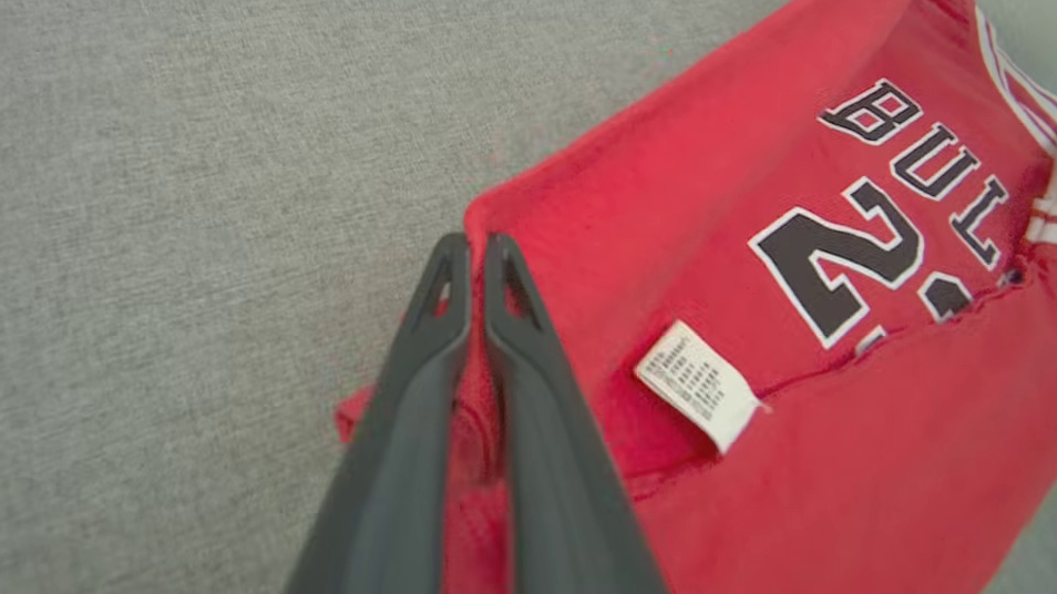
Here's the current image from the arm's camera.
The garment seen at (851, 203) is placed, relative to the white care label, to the right in this shot.
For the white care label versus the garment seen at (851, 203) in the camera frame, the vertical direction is down.
